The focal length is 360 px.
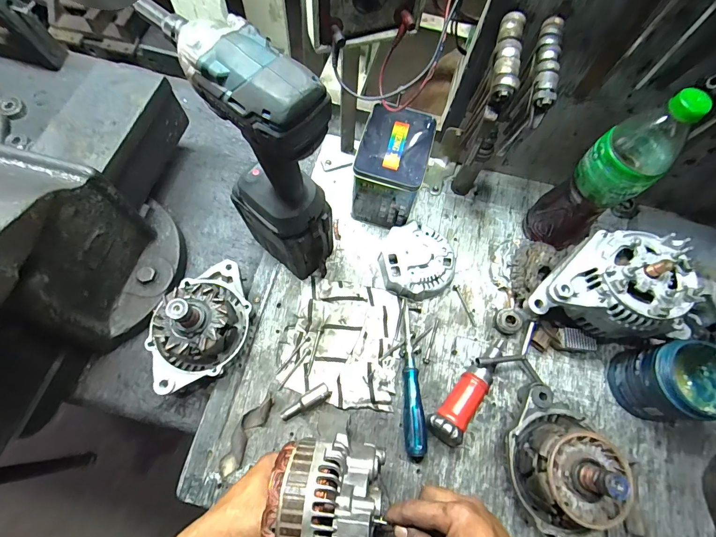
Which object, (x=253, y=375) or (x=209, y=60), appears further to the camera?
(x=253, y=375)

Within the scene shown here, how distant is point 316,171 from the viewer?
2.037 feet

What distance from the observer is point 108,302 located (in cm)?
48.9

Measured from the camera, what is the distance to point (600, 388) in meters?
0.512

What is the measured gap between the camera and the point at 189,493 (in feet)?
1.450

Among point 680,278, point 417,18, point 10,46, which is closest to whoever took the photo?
point 417,18

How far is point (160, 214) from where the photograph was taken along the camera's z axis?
56.6cm

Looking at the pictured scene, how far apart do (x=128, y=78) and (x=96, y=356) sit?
1.297 feet

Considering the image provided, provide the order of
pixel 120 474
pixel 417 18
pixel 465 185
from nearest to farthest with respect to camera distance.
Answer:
pixel 417 18
pixel 465 185
pixel 120 474

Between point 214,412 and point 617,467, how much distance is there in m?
0.470

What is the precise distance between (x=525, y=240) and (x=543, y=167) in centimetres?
13.4

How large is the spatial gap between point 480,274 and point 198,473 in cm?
47.2

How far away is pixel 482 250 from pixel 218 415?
0.454 meters

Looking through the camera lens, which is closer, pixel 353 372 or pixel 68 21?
pixel 353 372

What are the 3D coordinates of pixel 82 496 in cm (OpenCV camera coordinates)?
(-89.7, 74.3, 118.1)

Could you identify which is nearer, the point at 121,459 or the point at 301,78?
the point at 301,78

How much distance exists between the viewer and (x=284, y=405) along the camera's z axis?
477 mm

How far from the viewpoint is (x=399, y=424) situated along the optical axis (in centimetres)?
47.7

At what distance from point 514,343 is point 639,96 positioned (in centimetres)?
35.3

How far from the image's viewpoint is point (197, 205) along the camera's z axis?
618 millimetres

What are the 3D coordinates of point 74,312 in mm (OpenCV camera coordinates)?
(-332, 52, 425)

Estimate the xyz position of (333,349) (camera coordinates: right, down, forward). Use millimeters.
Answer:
(-34, 111, 497)

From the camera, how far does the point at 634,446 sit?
0.487m
